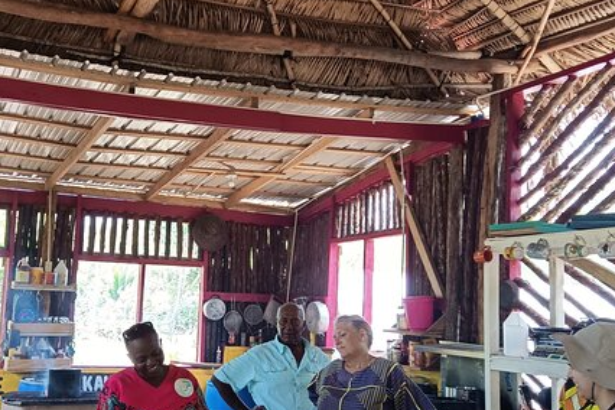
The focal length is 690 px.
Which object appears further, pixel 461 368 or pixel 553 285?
pixel 461 368

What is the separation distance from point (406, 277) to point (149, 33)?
4.38 metres

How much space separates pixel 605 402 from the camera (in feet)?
7.92

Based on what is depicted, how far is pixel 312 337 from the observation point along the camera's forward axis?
35.0 ft

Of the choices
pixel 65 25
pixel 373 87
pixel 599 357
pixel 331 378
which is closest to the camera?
pixel 599 357

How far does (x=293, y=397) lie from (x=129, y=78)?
3.26 m

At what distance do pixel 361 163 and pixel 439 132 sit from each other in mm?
2813

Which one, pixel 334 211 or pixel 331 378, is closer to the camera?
pixel 331 378

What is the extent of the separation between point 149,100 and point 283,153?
3345 mm

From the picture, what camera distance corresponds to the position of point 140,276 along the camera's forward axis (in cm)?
1156

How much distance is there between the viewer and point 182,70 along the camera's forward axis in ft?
20.5

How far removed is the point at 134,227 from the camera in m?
11.5

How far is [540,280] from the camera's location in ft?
21.7

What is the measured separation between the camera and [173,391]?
11.2 feet

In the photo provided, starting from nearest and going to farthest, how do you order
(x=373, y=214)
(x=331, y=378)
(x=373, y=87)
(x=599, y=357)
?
(x=599, y=357) → (x=331, y=378) → (x=373, y=87) → (x=373, y=214)

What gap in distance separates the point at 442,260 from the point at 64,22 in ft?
15.2

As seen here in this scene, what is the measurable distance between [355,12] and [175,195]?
6.03 metres

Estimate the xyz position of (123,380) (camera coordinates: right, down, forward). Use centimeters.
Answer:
(-92, 88, 339)

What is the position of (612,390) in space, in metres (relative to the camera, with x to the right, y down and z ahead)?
(1.01, 0.62, 2.39)

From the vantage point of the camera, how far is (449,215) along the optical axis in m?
7.45

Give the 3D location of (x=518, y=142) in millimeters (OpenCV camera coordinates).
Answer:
(1963, -584, 6716)

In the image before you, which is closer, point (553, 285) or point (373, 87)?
point (553, 285)

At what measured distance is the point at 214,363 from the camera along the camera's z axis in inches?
459
